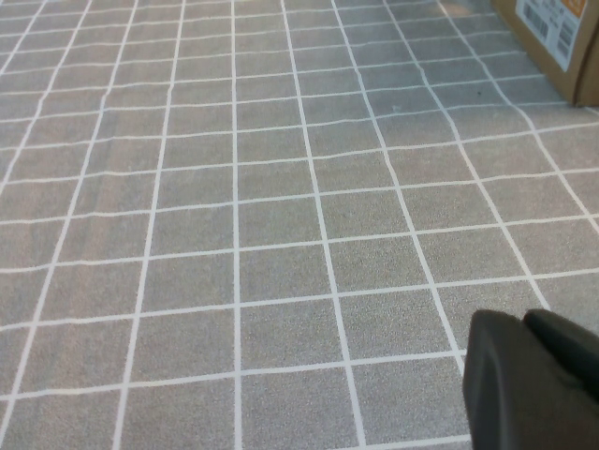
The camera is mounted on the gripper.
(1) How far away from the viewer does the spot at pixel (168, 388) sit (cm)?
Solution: 24.8cm.
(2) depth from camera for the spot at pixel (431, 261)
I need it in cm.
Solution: 29.5cm.
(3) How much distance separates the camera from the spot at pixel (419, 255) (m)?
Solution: 0.298m.
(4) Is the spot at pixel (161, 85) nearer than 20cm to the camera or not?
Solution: No.
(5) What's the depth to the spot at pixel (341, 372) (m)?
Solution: 0.249m.
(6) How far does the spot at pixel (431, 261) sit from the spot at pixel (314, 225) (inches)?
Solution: 2.7in.
